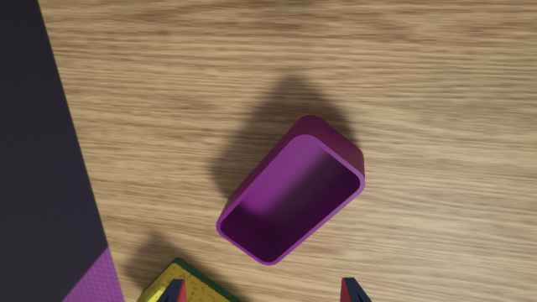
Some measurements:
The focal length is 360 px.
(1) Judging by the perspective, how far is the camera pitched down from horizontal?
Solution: 60°.
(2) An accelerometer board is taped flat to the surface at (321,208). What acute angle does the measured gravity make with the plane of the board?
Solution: 0°.
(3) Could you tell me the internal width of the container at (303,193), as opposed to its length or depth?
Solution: 4.4 centimeters.
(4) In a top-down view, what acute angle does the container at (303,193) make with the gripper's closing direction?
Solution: 54°.
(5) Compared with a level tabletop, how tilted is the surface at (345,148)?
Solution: 90°.
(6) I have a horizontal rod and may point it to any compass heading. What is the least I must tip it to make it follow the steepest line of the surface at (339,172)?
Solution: 0°.
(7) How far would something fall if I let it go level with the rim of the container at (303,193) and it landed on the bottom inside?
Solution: 2.5 centimeters.
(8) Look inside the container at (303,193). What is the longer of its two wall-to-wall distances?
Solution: 9.1 centimeters.
